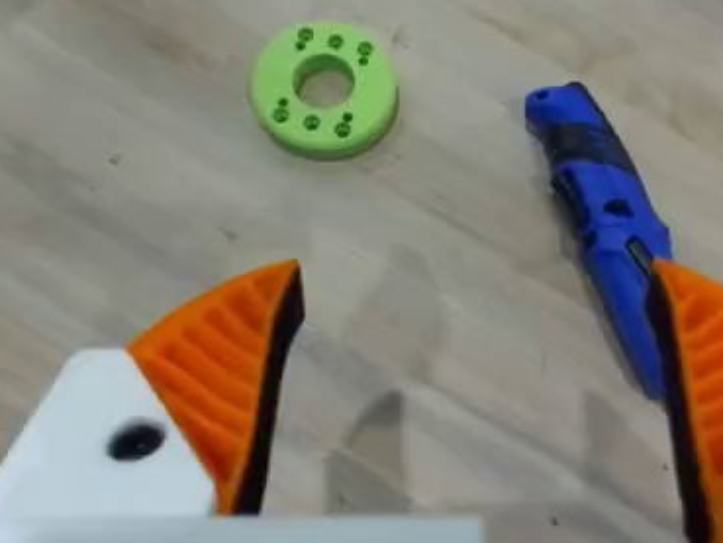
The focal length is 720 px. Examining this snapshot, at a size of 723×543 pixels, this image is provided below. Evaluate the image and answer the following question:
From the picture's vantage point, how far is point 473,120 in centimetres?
45.8

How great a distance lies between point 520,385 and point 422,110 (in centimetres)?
18.5

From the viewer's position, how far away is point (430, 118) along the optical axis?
0.459 metres

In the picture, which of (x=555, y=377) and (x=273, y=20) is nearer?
(x=555, y=377)

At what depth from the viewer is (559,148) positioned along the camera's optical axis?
417 millimetres

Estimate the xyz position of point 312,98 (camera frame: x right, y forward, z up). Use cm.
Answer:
(-3.1, 46.2, 11.1)

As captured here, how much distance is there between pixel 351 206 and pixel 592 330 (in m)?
0.166

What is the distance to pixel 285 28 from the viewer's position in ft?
1.568

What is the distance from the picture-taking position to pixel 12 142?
46.4cm

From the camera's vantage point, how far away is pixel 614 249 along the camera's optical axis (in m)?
0.392

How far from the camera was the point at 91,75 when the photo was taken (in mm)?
473

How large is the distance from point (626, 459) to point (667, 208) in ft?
0.524

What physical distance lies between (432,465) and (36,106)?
1.070 ft

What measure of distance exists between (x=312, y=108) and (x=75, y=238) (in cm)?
15.9

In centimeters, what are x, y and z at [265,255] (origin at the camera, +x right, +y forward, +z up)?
(-5.6, 44.1, 1.0)

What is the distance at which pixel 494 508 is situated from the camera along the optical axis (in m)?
0.402

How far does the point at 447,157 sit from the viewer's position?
1.485ft

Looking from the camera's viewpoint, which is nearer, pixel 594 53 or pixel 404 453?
pixel 404 453

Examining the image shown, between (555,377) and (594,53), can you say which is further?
(594,53)

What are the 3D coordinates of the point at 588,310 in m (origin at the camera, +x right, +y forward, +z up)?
(0.139, 0.426, -0.024)

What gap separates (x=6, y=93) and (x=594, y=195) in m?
0.366
